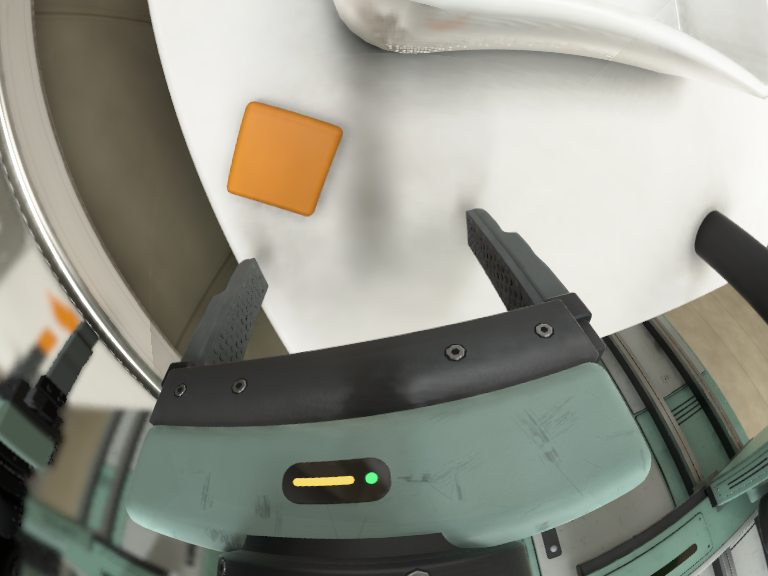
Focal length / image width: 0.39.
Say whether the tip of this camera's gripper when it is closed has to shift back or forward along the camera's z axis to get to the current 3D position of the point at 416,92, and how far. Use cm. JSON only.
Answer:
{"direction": "back", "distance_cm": 2.6}

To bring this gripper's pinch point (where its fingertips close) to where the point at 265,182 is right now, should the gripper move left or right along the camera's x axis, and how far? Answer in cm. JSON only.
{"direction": "left", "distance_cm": 4.9}

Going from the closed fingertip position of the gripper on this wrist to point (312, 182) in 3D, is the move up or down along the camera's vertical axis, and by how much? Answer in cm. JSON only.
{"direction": "up", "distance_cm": 3.4}

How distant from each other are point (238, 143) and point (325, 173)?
48mm

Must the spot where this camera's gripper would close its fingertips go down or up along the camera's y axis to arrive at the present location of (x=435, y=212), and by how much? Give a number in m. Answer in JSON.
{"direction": "up", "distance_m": 0.023}

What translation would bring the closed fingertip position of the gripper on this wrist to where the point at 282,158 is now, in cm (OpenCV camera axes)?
(-3.8, -4.4, -1.8)

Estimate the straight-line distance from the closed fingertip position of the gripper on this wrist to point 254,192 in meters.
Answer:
0.06

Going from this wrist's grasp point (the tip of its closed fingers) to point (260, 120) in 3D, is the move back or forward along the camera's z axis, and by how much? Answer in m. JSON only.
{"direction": "back", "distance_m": 0.031}

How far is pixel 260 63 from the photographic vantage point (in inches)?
4.27

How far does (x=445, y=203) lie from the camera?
0.16 metres

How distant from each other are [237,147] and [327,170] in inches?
1.93

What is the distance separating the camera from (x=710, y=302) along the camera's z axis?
1.11 metres

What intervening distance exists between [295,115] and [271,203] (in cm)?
4.8

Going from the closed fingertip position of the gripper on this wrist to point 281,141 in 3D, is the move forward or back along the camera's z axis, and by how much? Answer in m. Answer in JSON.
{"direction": "back", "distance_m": 0.023}

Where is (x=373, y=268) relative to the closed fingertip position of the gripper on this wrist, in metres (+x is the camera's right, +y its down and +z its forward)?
(0.006, 0.008, 0.035)

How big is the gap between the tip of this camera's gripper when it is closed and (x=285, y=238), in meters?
0.05

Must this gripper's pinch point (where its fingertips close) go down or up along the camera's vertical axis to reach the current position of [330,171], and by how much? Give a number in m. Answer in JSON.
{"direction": "up", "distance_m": 0.041}

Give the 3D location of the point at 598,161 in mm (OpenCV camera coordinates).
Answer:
(139, -82, 147)

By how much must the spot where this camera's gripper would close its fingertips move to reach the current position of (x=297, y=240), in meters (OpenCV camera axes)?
(-0.039, -0.008, 0.019)

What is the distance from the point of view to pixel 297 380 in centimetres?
6.2
